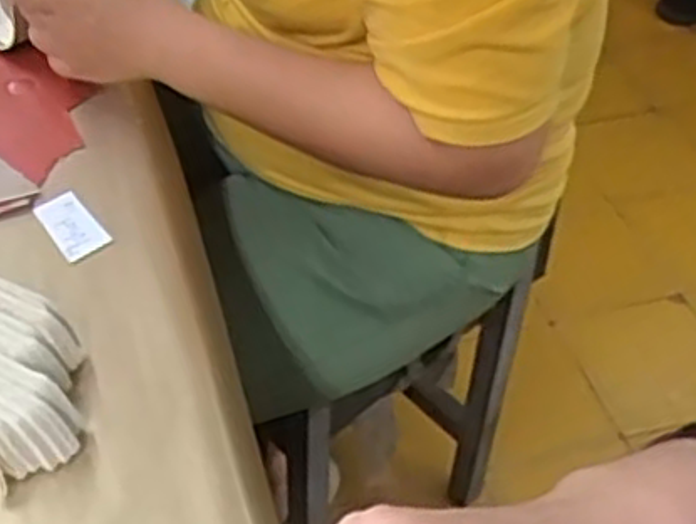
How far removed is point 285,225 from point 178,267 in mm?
163

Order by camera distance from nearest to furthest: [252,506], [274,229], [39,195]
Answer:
[252,506]
[39,195]
[274,229]

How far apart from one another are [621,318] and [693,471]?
1196 mm

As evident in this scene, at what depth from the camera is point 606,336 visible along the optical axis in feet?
4.84

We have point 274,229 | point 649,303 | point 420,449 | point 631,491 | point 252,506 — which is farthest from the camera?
point 649,303

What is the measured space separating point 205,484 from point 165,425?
0.04m

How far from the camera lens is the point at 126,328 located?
53.9 centimetres

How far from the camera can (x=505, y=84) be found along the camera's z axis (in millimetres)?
558

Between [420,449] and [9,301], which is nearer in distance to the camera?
[9,301]

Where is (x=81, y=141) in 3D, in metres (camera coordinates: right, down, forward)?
(-0.171, -0.077, 0.634)

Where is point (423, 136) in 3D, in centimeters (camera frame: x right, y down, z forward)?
(4.2, -7.2, 59.1)

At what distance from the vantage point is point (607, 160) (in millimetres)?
1705

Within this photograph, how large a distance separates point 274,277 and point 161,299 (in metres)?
0.16

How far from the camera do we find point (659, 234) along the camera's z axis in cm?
159.3

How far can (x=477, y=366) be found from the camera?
1125mm

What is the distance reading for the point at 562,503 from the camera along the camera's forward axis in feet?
1.01

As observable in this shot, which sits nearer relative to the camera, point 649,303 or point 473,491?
point 473,491

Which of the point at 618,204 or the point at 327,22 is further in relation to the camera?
the point at 618,204

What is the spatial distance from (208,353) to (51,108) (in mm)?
230

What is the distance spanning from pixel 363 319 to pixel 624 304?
0.87 meters

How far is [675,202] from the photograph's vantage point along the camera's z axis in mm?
1639

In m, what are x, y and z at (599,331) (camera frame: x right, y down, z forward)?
(0.342, 0.093, 1.483)

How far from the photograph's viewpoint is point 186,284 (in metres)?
0.57
